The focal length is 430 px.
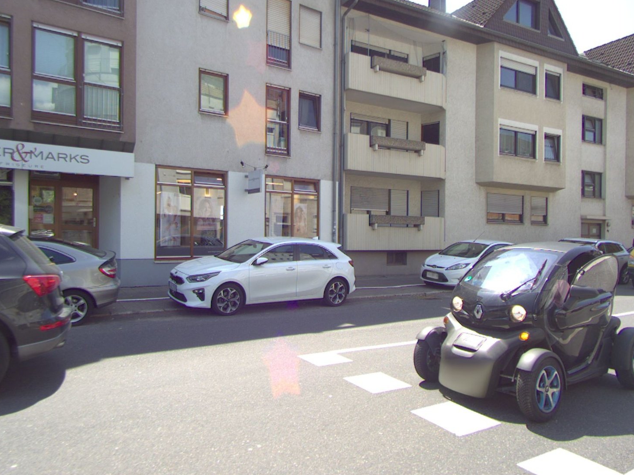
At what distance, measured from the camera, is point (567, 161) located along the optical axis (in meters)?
22.5

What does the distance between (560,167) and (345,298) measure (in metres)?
15.8

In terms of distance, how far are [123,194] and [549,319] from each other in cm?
1025

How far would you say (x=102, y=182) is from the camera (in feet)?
37.8

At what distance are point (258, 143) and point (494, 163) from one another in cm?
1073

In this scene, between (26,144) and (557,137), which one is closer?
(26,144)

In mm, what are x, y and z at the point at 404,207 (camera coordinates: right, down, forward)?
(3660, -1224, 18384)

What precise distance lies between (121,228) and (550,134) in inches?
771

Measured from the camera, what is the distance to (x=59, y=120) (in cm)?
964

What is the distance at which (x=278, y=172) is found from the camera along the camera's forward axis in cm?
1394

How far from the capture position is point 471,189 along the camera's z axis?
62.1ft

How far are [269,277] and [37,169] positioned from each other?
5935 millimetres

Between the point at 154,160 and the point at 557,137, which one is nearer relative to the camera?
the point at 154,160

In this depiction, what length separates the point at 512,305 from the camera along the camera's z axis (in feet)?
13.5

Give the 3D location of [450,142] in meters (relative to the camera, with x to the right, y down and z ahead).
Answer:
(5.53, -3.82, 18.29)

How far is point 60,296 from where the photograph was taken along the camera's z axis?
3.85 m

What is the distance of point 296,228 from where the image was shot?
1467cm

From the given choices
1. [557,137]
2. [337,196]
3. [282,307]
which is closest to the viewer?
[282,307]

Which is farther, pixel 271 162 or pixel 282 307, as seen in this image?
pixel 271 162

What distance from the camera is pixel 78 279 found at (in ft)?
13.2

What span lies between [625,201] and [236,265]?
83.0ft

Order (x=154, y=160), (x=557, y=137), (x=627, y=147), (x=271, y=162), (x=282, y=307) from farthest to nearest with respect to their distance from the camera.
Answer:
(x=627, y=147) → (x=557, y=137) → (x=271, y=162) → (x=154, y=160) → (x=282, y=307)

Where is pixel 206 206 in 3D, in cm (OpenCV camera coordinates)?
(-334, -90, 1268)
